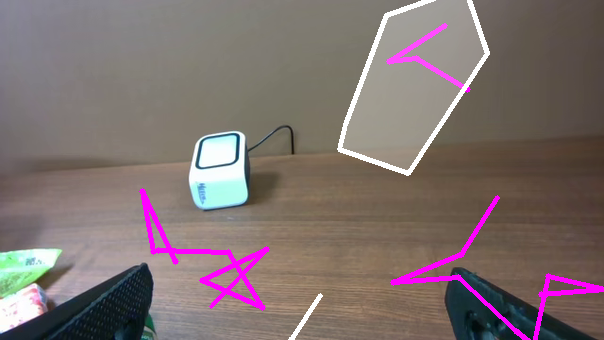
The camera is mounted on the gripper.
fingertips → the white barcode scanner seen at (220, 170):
40 centimetres
